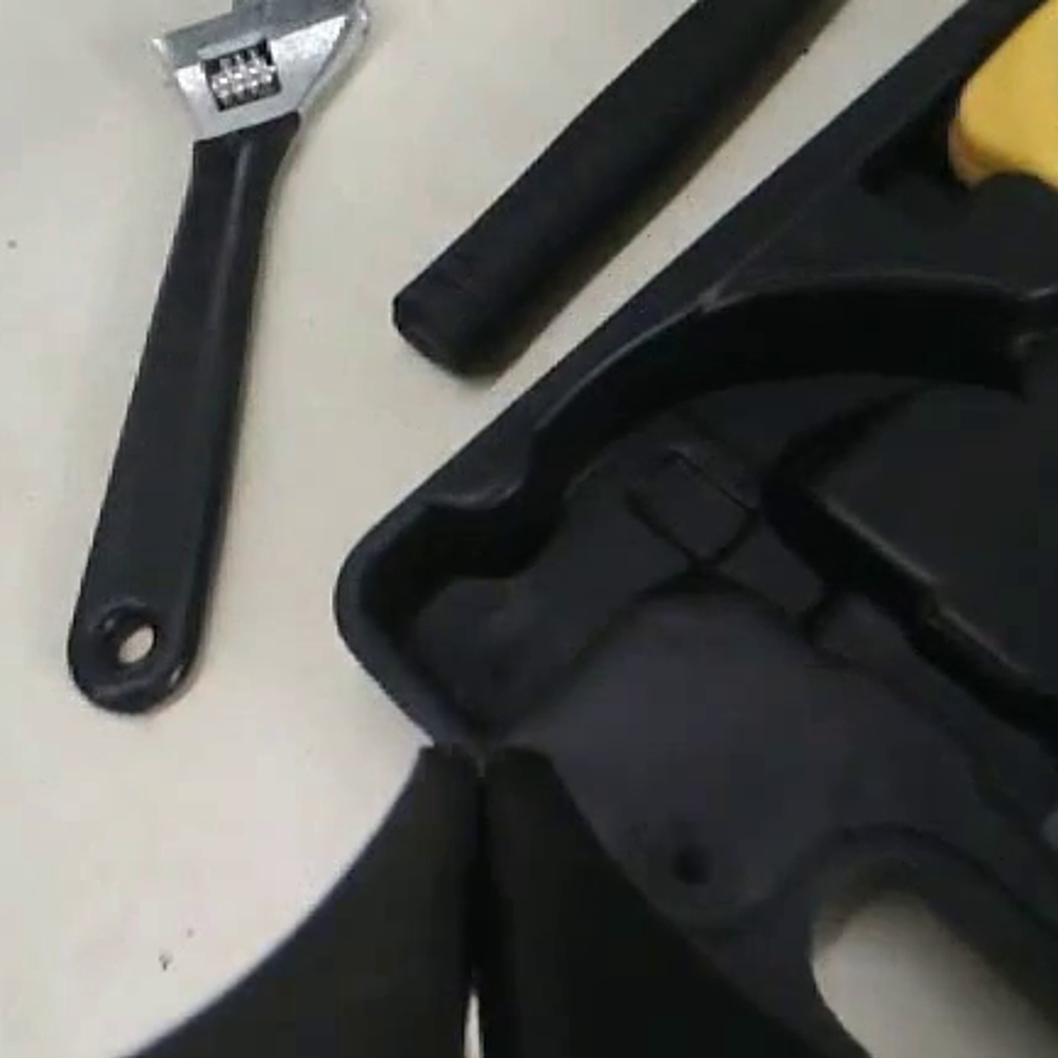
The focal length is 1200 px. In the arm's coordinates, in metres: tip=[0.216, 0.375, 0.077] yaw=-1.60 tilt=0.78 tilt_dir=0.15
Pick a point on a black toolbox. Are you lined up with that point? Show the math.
Black toolbox: at (384, 585)
Going straight down, the gripper lands at: (535, 949)
Gap right in the picture ≈ -0.024 m
Gap up in the picture ≈ 0.058 m
Picture right, in the arm's axes = (cos(yaw), sin(yaw)) = (cos(-1.60), sin(-1.60)) = (-0.029, -1.000)
Picture up, in the arm's axes = (-sin(yaw), cos(yaw)) = (1.000, -0.029)
Move = gap right * picture right + gap up * picture up = -0.024 * (-0.029, -1.000) + 0.058 * (1.000, -0.029) = (0.059, 0.022) m
Target = tip + move = (0.216, 0.375) + (0.059, 0.022) = (0.275, 0.397) m
Length of the move = sqrt(0.059^2 + 0.022^2) = 0.063 m
Lined up (within 0.02 m)? 0.063 >= 0.02, so no
